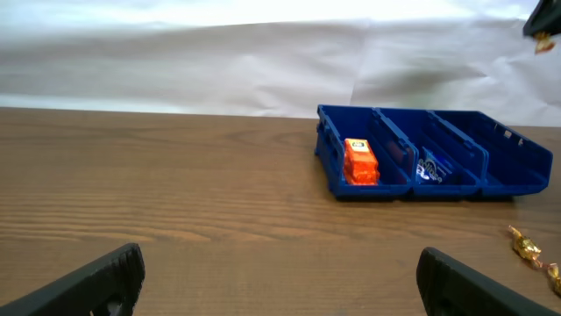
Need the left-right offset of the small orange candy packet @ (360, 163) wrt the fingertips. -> Maybe 0.104 m to the right.
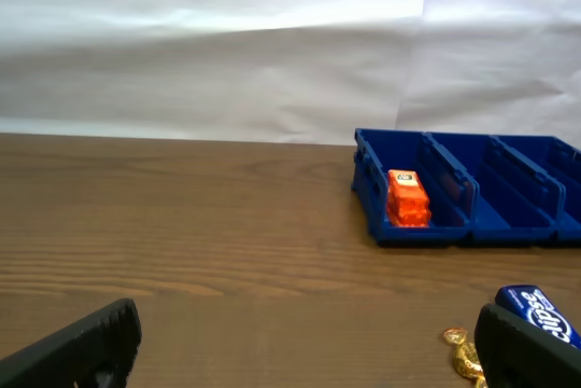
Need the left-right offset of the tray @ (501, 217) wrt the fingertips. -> Maybe 0.243 m to the right.
